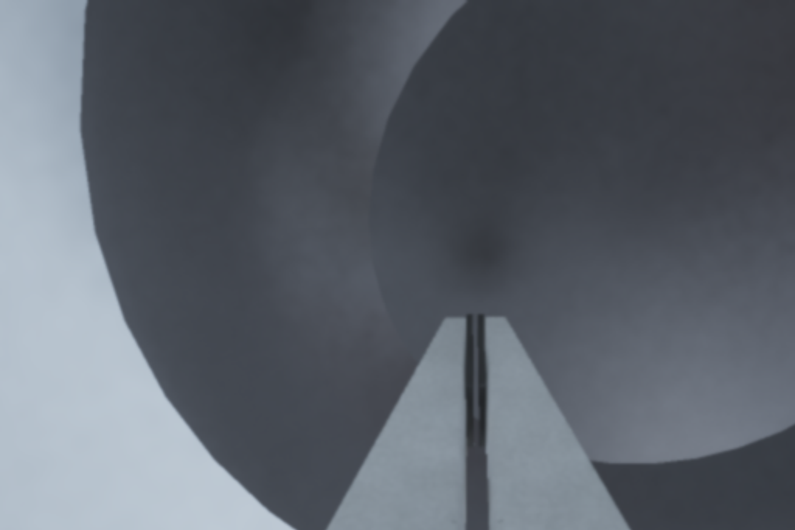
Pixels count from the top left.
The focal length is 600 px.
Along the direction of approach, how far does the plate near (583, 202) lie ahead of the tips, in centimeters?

I'd say 1.6 cm.

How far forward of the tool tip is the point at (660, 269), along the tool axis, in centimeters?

Around 1.6 cm forward.

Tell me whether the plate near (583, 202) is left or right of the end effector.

right

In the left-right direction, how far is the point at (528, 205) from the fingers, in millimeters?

Approximately 10 mm right.

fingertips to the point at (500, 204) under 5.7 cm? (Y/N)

Y

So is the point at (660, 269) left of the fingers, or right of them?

Right, no doubt.

